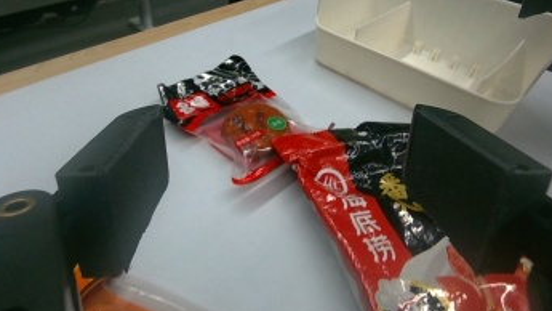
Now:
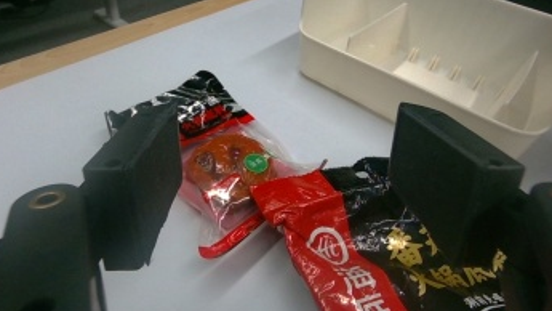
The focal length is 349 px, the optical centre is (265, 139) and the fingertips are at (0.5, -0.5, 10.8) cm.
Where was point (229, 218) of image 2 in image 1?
[256, 161]
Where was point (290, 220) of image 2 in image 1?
[302, 162]
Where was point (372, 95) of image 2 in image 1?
[377, 78]
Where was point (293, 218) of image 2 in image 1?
[305, 161]
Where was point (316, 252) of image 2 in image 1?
[322, 185]
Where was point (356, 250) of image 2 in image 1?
[354, 186]
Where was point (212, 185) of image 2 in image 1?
[241, 136]
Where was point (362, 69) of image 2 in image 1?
[369, 55]
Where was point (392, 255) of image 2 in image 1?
[384, 192]
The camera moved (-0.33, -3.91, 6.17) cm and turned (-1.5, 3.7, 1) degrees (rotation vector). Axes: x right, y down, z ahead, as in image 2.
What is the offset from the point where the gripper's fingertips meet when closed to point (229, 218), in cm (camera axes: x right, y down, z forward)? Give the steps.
Match in image 1: (256, 161)
Lens distortion: small
Without the rotation = (256, 161) rotated by (1.5, -3.7, -1) degrees = (234, 152)
Disparity in y = 152 − 218 = -66 px
Pixels from centre = 152 − 139 = 13 px
Depth = (focal length × move down − pixels from centre × move ahead) / disparity = (349 × (-3.91) − 13 × 6.17) / (-66) = (-1364.59 − 80.21) / (-66) = -1444.8 / (-66) = 21.9 cm
Right of the camera = (x − centre x) × depth / focal length = (229 − 265) × 21.9 / 349 = -2.3 cm
Down from the camera = (y − centre y) × depth / focal length = (218 − 139) × 21.9 / 349 = 5.0 cm
From the fingertips = (right, down, depth) − fingertips = (-2.3, 5.0, 21.9) − (0.5, -0.5, 10.8) = (-2.8, 5.5, 11.1) cm
Between the fingers? no
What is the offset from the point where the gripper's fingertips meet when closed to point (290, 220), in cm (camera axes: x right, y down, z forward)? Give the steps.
Match in image 1: (302, 162)
Lens distortion: small
Without the rotation = (302, 162) rotated by (1.5, -3.7, -1) degrees = (280, 152)
Disparity in y = 152 − 220 = -68 px
Pixels from centre = 152 − 139 = 13 px
Depth = (focal length × move down − pixels from centre × move ahead) / disparity = (349 × (-3.91) − 13 × 6.17) / (-68) = (-1364.59 − 80.21) / (-68) = -1444.8 / (-68) = 21.2 cm
Right of the camera = (x − centre x) × depth / focal length = (290 − 265) × 21.2 / 349 = 1.5 cm
Down from the camera = (y − centre y) × depth / focal length = (220 − 139) × 21.2 / 349 = 4.9 cm
From the fingertips = (right, down, depth) − fingertips = (1.5, 4.9, 21.2) − (0.5, -0.5, 10.8) = (1.0, 5.4, 10.4) cm
Between the fingers? no
